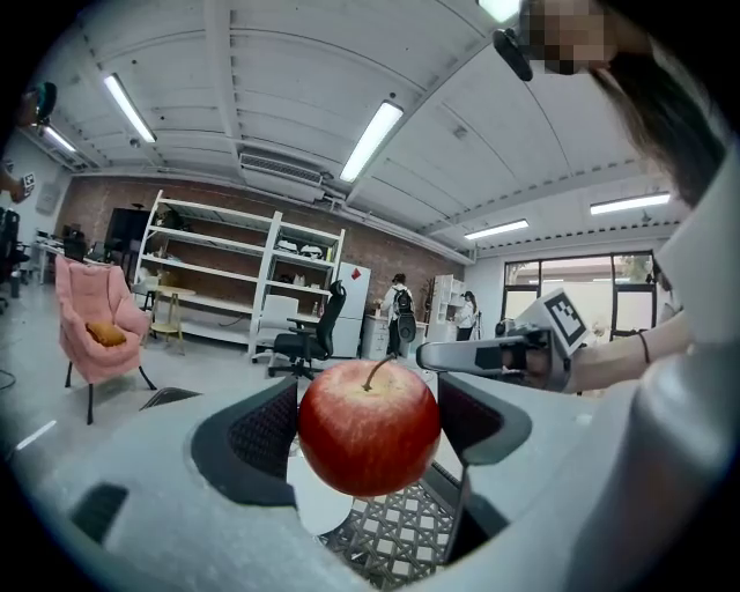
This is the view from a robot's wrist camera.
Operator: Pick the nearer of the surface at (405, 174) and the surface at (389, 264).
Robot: The surface at (405, 174).
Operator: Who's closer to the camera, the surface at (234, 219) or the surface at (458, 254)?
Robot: The surface at (234, 219).
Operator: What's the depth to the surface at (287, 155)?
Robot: 200 cm.
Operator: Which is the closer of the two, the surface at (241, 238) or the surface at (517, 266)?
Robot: The surface at (241, 238).
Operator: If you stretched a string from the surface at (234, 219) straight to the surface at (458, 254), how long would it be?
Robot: 480 cm.
